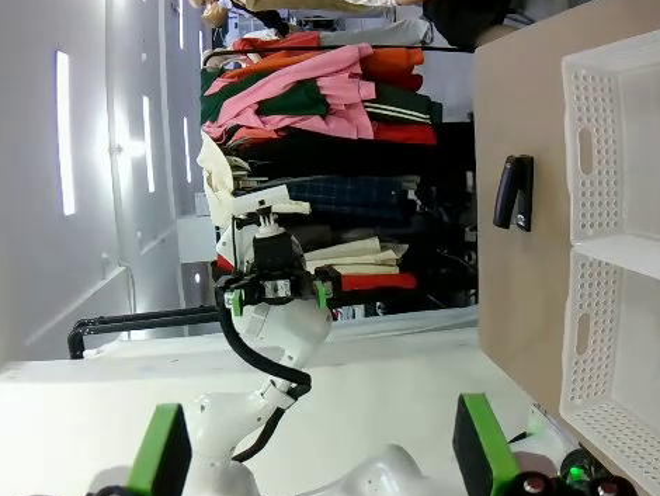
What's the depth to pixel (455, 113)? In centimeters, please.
243 cm
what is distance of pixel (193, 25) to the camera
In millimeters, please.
6236 mm
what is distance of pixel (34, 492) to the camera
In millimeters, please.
1804 mm
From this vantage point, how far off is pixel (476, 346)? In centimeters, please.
203 cm
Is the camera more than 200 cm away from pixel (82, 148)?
yes
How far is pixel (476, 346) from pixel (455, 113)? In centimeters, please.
115 cm
